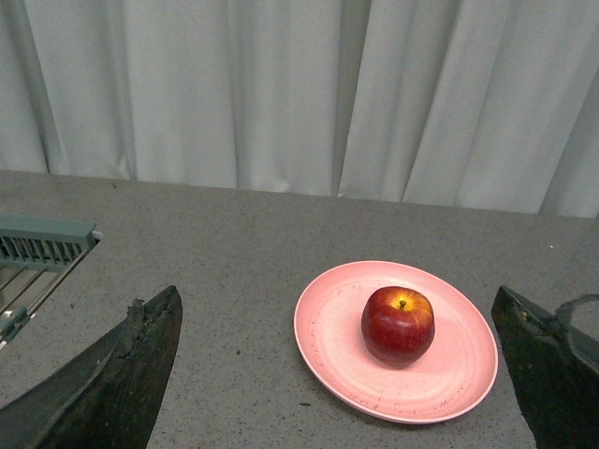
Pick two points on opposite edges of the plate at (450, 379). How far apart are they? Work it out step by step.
Real size ≈ 22.2 cm
Edges: (302, 295), (489, 389)
Size in the image = √((489 − 302)² + (389 − 295)²) = 209 px
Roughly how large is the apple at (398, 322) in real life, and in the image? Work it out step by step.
Real size ≈ 8.1 cm
Edges: (384, 361), (411, 289)
Size in the image = √((411 − 384)² + (361 − 289)²) = 77 px
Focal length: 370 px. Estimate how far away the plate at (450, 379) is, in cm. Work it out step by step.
Depth = focal length × real size / size in the image = 370 × 22.2 / 209 = 39.3 cm
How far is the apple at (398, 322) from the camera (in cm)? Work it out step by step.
Depth = focal length × real size / size in the image = 370 × 8.1 / 77 = 38.9 cm
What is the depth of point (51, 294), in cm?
48.5
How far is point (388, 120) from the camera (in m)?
0.646
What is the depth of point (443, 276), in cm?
55.6
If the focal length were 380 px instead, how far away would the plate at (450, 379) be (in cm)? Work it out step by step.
Depth = focal length × real size / size in the image = 380 × 22.2 / 209 = 40.4 cm
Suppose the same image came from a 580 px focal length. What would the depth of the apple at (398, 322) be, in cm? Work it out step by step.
Depth = focal length × real size / size in the image = 580 × 8.1 / 77 = 61.0 cm
